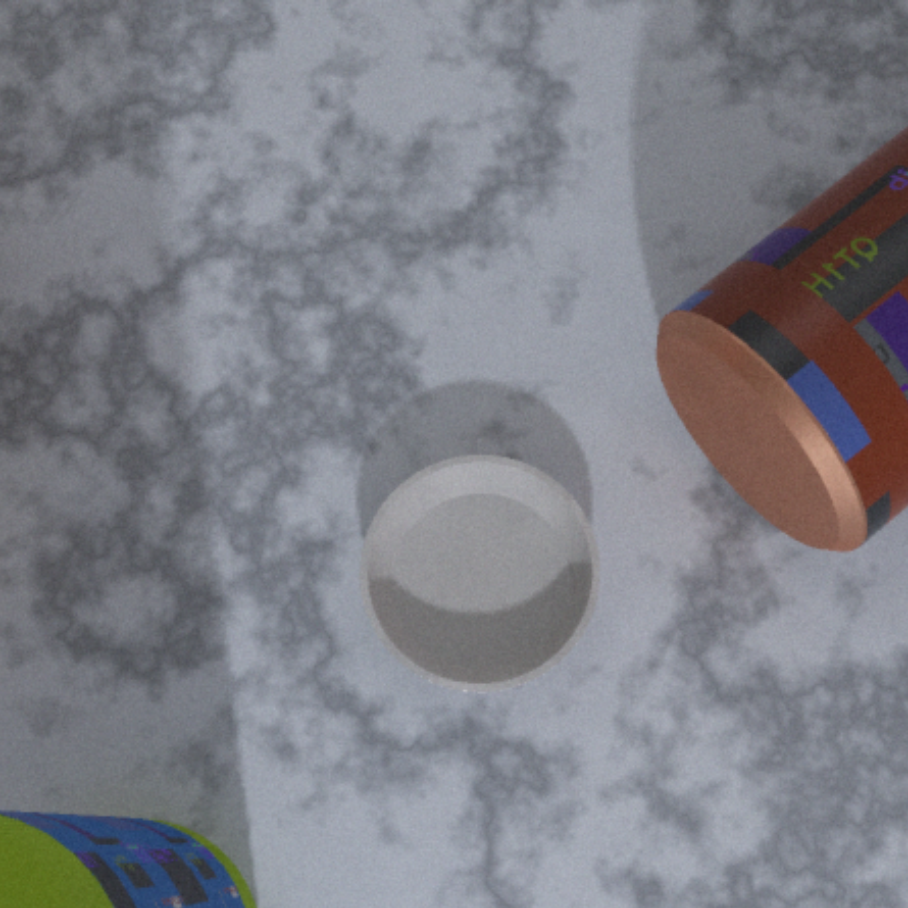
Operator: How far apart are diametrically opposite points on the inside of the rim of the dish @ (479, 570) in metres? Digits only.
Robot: 0.058
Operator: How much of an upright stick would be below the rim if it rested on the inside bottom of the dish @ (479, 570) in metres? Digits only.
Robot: 0.013
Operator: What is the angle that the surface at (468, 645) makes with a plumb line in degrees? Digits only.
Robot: 90
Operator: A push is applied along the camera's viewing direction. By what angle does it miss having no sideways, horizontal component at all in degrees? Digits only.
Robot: 16
